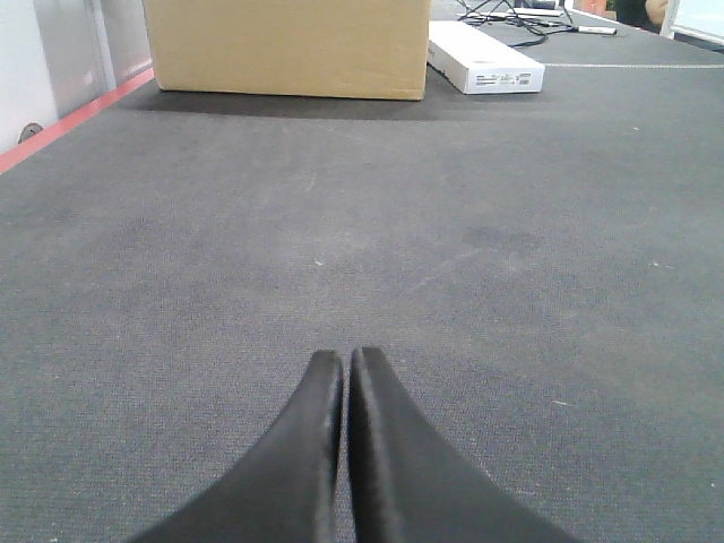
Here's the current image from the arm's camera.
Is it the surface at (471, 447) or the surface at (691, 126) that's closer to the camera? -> The surface at (471, 447) is closest.
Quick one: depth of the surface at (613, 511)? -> 26.9 centimetres.
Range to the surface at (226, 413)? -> It's 31.9 centimetres away.
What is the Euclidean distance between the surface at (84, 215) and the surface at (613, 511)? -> About 49.5 centimetres apart.
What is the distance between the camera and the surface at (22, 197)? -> 58.0 centimetres.
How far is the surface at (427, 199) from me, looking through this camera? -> I'd estimate 59.2 centimetres.
